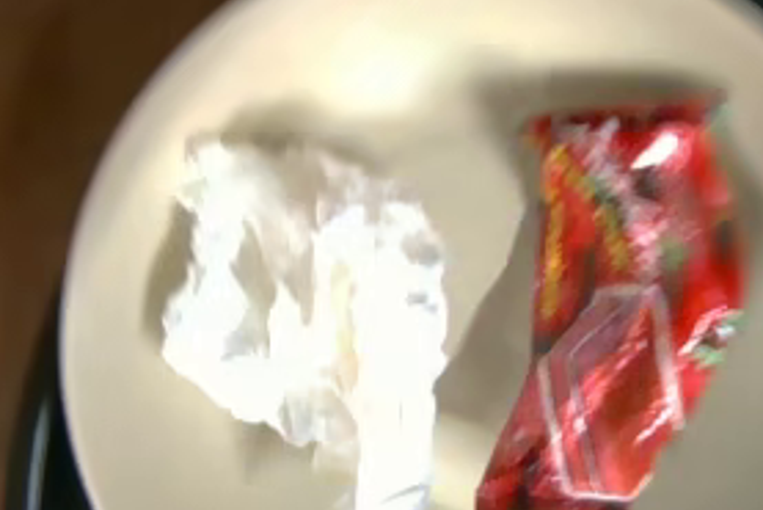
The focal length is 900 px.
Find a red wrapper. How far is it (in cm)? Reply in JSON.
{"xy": [637, 293], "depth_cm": 23.8}
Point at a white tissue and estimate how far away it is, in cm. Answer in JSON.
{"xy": [307, 304], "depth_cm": 23.4}
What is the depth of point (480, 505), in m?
0.244
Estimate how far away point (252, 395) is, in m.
0.241
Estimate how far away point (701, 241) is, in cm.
23.8
